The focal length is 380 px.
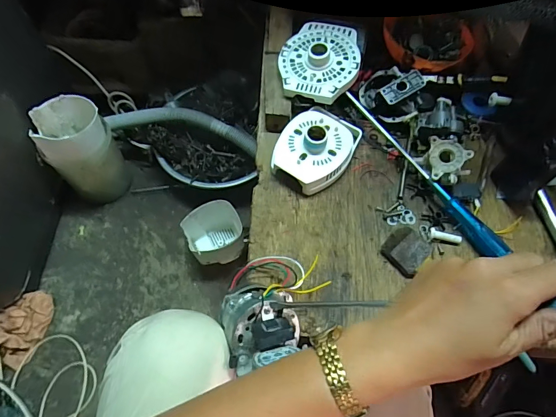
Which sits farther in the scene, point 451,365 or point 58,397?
point 58,397

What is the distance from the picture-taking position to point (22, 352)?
2.378 feet

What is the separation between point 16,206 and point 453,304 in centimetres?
77.6

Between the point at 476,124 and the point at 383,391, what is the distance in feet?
1.566

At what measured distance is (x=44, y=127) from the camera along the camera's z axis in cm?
75.1

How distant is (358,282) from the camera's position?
1.565 ft

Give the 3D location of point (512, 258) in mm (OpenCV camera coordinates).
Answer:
(160, 34, 256)

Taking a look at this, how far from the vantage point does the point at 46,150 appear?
2.352 feet

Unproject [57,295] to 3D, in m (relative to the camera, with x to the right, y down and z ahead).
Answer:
(-0.459, 0.182, 0.784)

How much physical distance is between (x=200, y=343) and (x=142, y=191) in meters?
0.625

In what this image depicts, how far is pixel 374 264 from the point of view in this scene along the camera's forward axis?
1.601 feet

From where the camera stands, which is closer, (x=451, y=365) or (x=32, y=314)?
(x=451, y=365)

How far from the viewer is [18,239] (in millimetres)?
733

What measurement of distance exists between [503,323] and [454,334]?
0.030 metres

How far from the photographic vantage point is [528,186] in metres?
0.476

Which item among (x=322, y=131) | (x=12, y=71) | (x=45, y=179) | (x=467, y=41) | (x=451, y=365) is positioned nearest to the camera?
(x=451, y=365)

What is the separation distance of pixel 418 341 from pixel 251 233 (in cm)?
29.6

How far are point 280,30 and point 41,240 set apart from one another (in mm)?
636

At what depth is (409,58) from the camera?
1.889 feet

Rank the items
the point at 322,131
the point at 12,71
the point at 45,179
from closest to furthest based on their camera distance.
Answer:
1. the point at 322,131
2. the point at 12,71
3. the point at 45,179

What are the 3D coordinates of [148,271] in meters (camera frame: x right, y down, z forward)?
(-0.280, 0.136, 0.813)

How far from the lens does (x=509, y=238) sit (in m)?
0.506

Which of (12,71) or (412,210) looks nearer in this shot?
(412,210)
